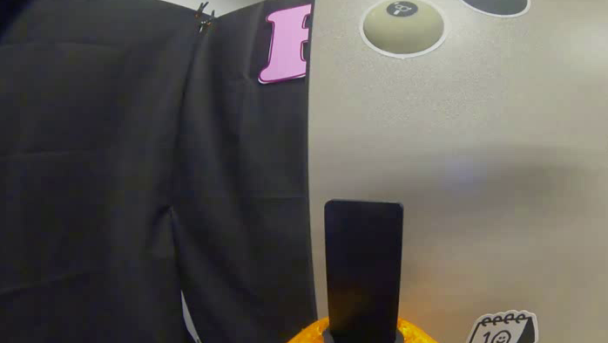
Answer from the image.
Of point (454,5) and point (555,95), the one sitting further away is point (454,5).
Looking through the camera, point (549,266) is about 9 centimeters away.
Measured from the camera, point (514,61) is 10 centimeters away.
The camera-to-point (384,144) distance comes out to 13 centimeters.
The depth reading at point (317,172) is 14 centimeters.
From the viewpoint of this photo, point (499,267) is 10 centimeters away.
